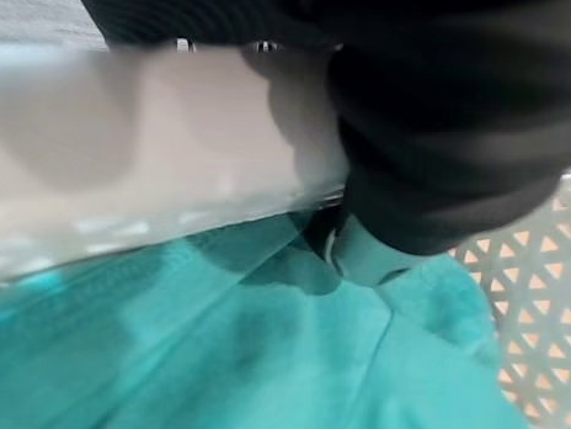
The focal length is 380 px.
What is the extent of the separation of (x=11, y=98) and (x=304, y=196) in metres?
0.058

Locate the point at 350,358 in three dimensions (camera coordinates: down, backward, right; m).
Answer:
(0.041, -0.111, 0.018)

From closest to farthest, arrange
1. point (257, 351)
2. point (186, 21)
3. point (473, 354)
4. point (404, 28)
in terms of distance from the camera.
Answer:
point (404, 28) → point (186, 21) → point (257, 351) → point (473, 354)

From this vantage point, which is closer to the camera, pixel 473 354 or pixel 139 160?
pixel 139 160

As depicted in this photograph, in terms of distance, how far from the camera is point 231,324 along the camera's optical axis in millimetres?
100

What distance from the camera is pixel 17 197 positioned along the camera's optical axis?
0.061 meters

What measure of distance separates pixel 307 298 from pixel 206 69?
67 mm

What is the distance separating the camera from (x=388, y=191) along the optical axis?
80 mm

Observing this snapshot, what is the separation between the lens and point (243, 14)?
7.5cm

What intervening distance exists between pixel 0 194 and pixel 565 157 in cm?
9.2

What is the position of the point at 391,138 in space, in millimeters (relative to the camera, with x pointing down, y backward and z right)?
(-13, -68, 19)

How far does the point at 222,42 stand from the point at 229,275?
5.5 cm

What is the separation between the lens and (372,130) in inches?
2.80

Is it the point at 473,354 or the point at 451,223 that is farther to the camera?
the point at 473,354

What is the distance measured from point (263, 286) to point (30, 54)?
7.3cm

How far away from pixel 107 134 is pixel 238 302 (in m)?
0.056

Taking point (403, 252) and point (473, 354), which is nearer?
point (403, 252)

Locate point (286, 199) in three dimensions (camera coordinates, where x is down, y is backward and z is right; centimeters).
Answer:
(-0.4, -8.7, 0.0)

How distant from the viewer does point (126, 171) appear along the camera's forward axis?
6.7 cm

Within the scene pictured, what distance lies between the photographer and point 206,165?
0.073 metres

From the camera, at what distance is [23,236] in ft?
0.214

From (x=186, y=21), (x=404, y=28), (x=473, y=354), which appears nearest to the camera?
(x=404, y=28)

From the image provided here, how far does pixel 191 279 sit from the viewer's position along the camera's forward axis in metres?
0.096
